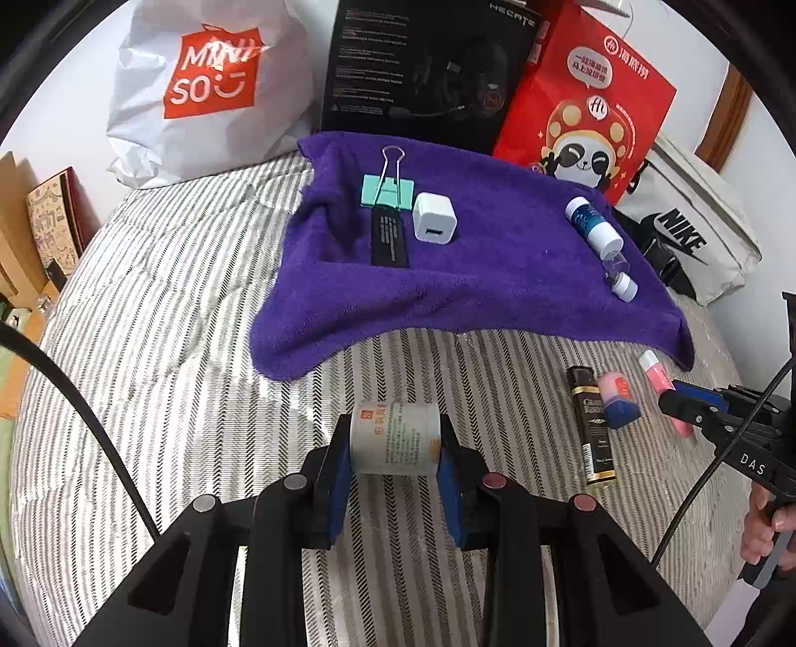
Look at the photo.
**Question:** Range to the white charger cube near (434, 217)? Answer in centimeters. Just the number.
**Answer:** 19.7

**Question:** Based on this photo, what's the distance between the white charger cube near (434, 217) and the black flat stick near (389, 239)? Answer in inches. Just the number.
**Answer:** 1.5

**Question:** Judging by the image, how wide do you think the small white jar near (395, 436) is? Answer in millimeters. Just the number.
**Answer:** 31

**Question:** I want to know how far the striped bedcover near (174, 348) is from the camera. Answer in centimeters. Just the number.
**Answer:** 14.0

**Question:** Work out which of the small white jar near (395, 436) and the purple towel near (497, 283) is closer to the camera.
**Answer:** small white jar

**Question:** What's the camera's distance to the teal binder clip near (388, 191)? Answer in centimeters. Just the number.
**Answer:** 22.4

